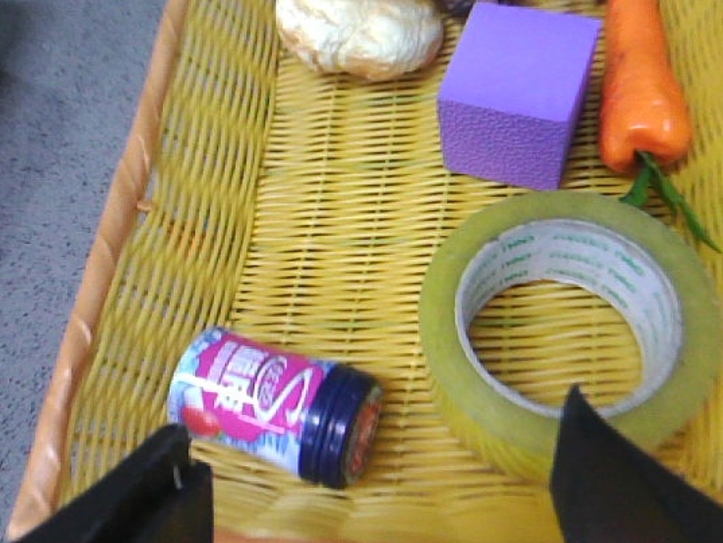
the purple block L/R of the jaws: Right.
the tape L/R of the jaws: Right.
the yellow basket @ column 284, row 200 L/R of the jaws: Left.
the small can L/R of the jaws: Left.
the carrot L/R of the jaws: Right.
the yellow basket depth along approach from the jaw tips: 256 mm.
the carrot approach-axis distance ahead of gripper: 207 mm.
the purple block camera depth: 293 mm.
